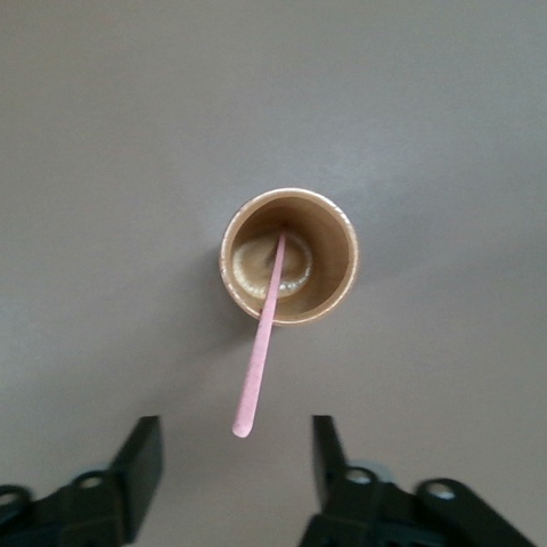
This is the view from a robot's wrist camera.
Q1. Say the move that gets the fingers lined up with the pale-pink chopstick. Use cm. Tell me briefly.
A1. 0.5 centimeters to the right and 0.4 centimeters up to line up with the pale-pink chopstick.

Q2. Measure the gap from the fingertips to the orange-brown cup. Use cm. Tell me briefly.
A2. Distance is 18.5 centimeters.

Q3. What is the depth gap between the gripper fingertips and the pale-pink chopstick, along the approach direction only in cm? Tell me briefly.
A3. Estimated 3.1 centimeters.

